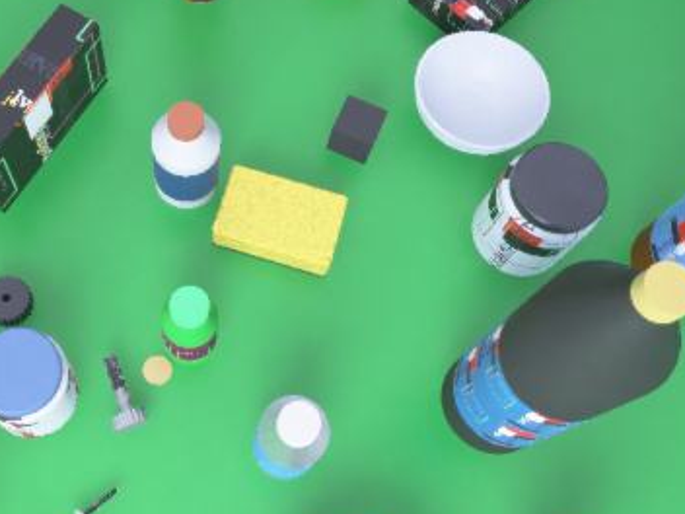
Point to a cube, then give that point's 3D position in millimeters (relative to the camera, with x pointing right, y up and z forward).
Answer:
(357,129), at (12, 115, 816)

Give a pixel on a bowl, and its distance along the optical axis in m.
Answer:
(481, 92), 0.890 m

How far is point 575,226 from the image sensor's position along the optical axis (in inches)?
28.87

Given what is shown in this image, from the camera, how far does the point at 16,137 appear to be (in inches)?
28.27

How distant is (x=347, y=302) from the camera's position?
31.52 inches

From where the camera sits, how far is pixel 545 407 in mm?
615

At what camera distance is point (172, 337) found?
0.693 m

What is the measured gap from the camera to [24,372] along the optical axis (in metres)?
0.643
